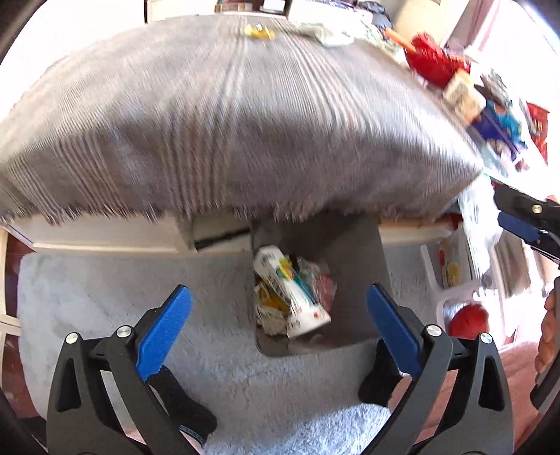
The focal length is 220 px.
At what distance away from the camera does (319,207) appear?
273mm

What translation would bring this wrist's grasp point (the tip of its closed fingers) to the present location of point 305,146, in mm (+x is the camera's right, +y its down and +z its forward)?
(21, -100, 39)

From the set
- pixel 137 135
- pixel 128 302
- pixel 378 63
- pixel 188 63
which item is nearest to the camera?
pixel 137 135

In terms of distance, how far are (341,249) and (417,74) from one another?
1.710ft

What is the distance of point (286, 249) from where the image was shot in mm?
427

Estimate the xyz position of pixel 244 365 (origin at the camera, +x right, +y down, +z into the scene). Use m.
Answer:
(-0.074, 0.291, 0.376)

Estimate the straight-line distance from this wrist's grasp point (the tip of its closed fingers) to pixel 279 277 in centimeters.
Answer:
21.9

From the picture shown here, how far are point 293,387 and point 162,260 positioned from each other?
404 mm

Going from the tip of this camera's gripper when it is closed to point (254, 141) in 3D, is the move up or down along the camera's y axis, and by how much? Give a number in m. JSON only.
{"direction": "up", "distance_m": 0.100}

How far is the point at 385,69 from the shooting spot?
28.4cm

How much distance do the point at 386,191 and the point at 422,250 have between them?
19.08 inches

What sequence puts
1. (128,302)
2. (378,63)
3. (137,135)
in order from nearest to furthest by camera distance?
(137,135)
(378,63)
(128,302)

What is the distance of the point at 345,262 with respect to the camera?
0.381 meters

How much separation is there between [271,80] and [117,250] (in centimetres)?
47.0

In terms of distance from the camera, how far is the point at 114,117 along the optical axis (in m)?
0.115

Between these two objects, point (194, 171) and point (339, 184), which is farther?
point (339, 184)

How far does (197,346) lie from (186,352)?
0.032m

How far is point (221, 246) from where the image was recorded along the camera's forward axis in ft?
1.434

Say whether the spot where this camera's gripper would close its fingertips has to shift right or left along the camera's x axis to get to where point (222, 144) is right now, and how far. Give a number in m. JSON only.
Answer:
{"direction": "left", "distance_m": 0.045}

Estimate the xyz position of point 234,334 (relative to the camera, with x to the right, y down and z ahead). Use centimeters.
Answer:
(-9.6, 22.7, 40.0)

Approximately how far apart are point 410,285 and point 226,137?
618 mm

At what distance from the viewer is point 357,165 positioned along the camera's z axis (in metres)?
0.201

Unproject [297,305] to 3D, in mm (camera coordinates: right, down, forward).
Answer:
(25, 121, 312)

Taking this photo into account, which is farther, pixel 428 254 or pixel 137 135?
pixel 428 254

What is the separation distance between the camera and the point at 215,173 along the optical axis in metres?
0.187

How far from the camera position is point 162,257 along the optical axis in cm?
42.3

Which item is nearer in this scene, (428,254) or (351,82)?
(351,82)
